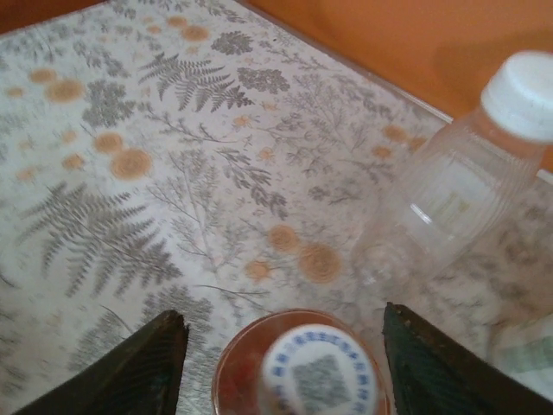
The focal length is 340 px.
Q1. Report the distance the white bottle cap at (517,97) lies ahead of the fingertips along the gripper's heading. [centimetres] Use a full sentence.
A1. Along the tool axis, the white bottle cap at (517,97) sits beyond the tool tip by 7.1 cm.

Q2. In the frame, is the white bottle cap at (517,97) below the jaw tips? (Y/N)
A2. N.

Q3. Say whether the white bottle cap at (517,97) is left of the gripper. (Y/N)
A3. N

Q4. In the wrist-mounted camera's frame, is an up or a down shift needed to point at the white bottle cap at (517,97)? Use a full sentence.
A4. Aiming the end effector at the white bottle cap at (517,97) requires, in the camera image, a move up.

